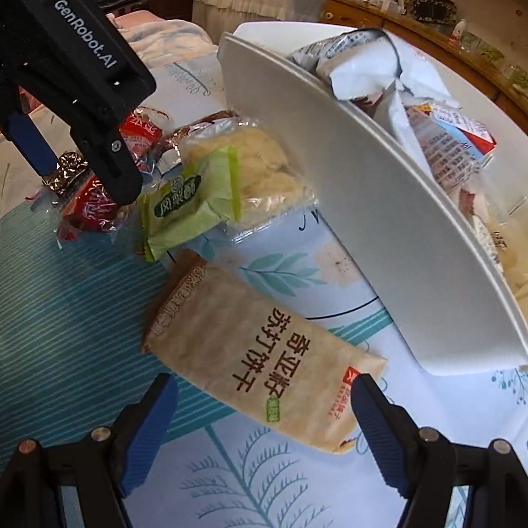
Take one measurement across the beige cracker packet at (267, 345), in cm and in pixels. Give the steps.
Real size ~ 5.7 cm
Opposite edges: (232, 407), (289, 309)
Size in pixels = sqrt((289 - 232)**2 + (407 - 309)**2) = 113 px
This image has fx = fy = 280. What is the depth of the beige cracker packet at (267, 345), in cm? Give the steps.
Depth = focal length * real size / size in pixels = 280 * 5.7 / 113 = 14.1 cm
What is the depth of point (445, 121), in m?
0.17
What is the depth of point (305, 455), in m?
0.13
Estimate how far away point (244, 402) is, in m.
0.12
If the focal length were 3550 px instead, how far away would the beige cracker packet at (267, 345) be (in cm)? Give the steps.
Depth = focal length * real size / size in pixels = 3550 * 5.7 / 113 = 179.1 cm
